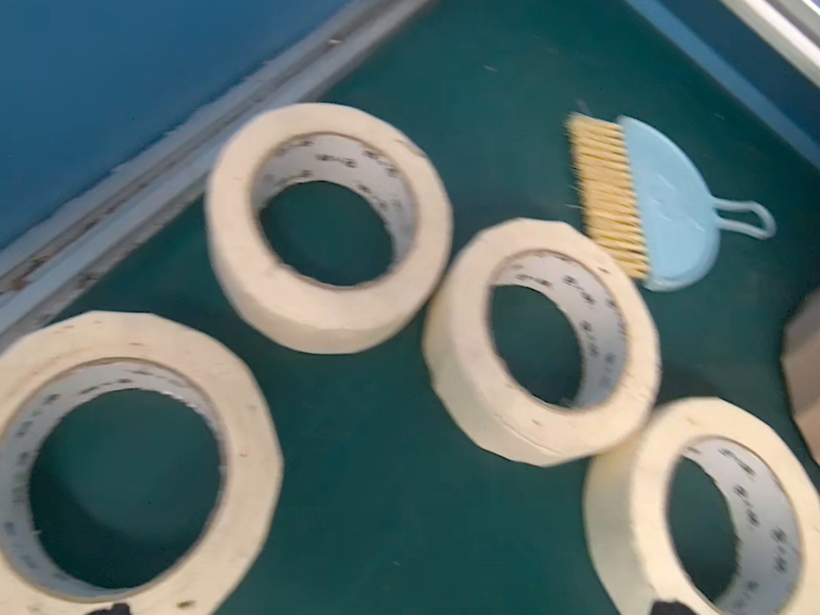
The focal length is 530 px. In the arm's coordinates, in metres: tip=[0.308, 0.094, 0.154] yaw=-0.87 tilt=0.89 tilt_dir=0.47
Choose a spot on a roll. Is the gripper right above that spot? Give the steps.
Roll: at (6, 591)
Where the gripper would land: (303, 551)
Offset right in the picture ≈ -0.097 m
Offset up in the picture ≈ -0.008 m
Picture right, in the arm's axes = (cos(yaw), sin(yaw)) = (cos(-0.87), sin(-0.87)) = (0.645, -0.764)
Picture up, in the arm's axes = (-sin(yaw), cos(yaw)) = (0.764, 0.645)
Move = offset right * picture right + offset up * picture up = -0.097 * (0.645, -0.764) + (-0.008) * (0.764, 0.645) = (-0.069, 0.069) m
Target = tip + move = (0.308, 0.094) + (-0.069, 0.069) = (0.239, 0.163) m
Distance to move = sqrt((-0.069)^2 + 0.069^2) = 0.098 m
Lined up (within 0.02 m)? 0.098 >= 0.02, so no
